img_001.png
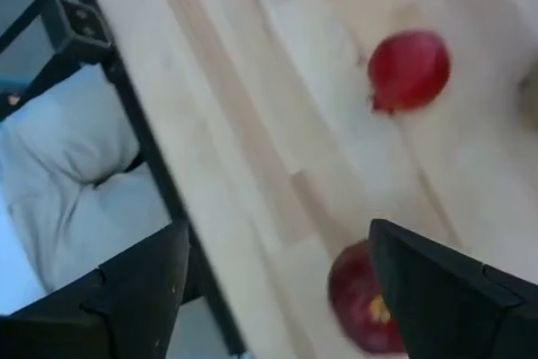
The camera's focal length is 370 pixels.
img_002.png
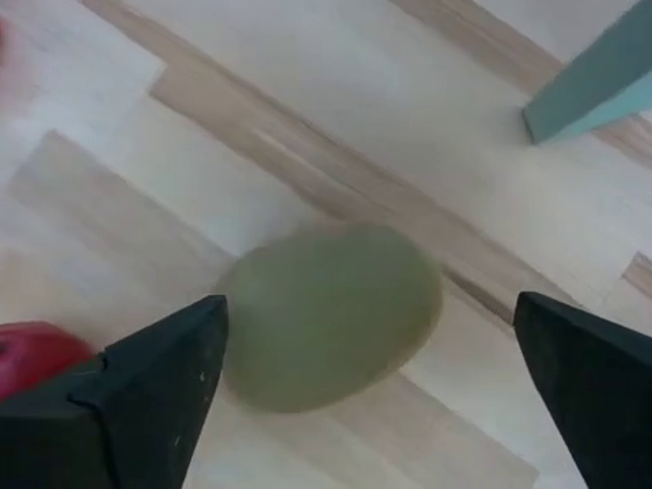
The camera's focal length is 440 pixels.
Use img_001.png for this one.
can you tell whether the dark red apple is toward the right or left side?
Right
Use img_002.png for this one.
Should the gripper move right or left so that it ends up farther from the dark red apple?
Right
